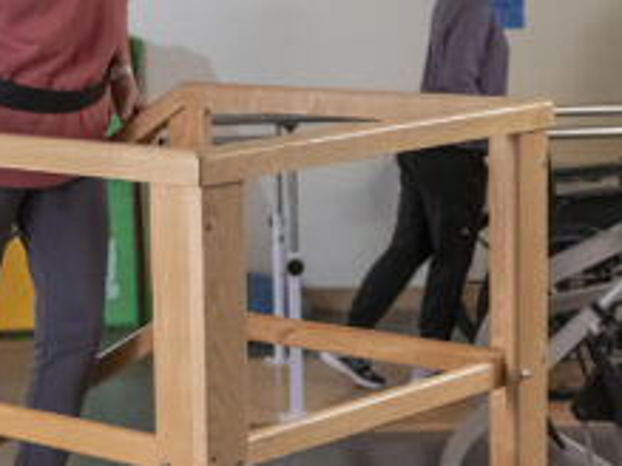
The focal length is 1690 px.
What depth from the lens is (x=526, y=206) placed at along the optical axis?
93.9 inches

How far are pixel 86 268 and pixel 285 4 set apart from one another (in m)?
4.17

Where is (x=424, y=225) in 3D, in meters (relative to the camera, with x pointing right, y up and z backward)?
(0.37, 0.02, -5.52)

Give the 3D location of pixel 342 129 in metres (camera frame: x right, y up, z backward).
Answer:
(0.04, 0.13, -2.05)

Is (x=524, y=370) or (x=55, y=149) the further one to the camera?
(x=524, y=370)

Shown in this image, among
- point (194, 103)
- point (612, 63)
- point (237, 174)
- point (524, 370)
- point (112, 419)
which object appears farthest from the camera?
point (612, 63)

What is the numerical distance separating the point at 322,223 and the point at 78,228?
4.21 metres

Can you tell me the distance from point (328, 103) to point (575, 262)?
1.70m

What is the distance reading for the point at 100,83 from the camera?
286 centimetres

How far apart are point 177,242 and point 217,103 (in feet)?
3.42

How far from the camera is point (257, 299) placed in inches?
261

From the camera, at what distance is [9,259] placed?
672 centimetres

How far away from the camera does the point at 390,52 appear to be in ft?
22.7

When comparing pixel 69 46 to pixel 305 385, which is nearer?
pixel 69 46

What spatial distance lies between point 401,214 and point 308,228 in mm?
1521

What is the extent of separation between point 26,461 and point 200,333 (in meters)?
1.22

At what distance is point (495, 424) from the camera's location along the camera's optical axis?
94.3 inches

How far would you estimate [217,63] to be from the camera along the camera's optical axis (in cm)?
693

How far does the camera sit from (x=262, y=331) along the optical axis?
2680 mm

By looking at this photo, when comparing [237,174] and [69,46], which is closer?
[237,174]

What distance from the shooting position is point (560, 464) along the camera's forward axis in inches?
164

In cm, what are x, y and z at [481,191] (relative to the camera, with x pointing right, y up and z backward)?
(53, 13, -530)

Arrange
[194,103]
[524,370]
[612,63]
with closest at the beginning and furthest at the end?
[524,370]
[194,103]
[612,63]
